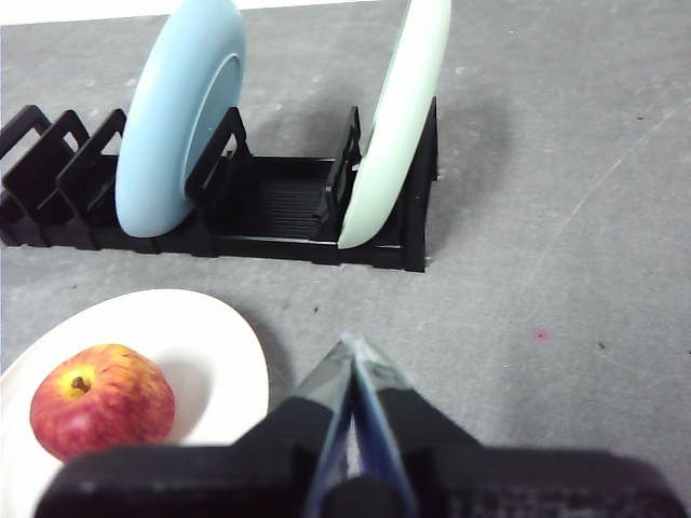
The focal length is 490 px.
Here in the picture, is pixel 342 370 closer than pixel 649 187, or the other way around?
pixel 342 370

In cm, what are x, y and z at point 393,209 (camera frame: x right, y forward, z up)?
(2.8, 34.9, 3.4)

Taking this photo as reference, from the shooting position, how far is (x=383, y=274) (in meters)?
0.38

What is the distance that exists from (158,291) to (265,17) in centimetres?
50.6

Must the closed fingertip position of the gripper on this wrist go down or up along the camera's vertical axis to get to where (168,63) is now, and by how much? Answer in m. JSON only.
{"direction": "up", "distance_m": 0.139}

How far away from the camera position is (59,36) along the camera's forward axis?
0.77 meters

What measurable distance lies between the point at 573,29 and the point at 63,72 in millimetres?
672

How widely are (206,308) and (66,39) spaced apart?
0.65m

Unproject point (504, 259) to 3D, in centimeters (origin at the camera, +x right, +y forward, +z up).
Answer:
(11.5, 37.2, -0.2)

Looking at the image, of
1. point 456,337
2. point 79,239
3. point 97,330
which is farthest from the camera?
point 79,239

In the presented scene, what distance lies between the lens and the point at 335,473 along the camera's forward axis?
0.10 m

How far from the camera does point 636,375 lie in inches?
11.88

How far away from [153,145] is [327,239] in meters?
0.14

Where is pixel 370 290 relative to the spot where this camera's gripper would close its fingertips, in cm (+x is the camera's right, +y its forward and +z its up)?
(1.3, 23.9, 0.0)

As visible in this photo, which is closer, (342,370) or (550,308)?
(342,370)

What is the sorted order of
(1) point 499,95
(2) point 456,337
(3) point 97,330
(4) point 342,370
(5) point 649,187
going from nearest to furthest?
(4) point 342,370, (2) point 456,337, (3) point 97,330, (5) point 649,187, (1) point 499,95

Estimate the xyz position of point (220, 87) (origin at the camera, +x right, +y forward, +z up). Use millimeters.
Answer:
(-98, 360, 125)

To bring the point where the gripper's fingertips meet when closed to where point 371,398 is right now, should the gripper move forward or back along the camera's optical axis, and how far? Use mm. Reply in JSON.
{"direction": "back", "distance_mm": 38}

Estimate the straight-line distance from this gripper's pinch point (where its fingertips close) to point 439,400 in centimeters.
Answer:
19.5

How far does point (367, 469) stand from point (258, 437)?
1.38 inches

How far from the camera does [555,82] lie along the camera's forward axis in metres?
0.51

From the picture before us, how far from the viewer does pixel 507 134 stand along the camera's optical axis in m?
0.47

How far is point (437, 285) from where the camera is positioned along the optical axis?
36.6cm

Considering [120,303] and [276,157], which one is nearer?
[120,303]

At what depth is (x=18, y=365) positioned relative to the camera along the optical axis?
344mm

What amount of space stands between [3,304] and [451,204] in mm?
392

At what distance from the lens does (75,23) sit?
2.618 feet
